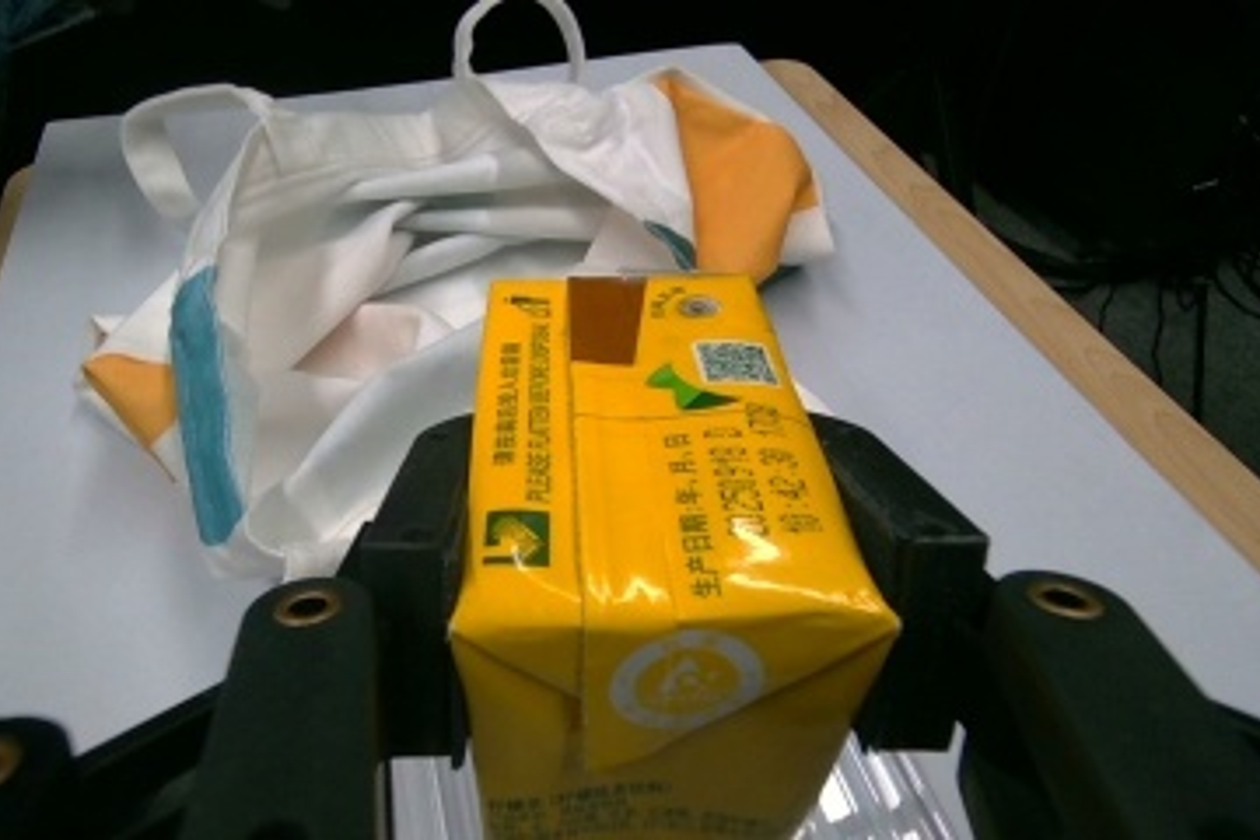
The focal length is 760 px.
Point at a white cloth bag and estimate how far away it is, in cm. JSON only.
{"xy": [278, 372], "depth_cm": 30.7}
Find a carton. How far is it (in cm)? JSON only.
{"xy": [673, 621], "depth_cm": 6.6}
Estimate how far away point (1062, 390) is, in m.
0.36
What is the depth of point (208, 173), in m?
0.47
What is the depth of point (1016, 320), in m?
0.41
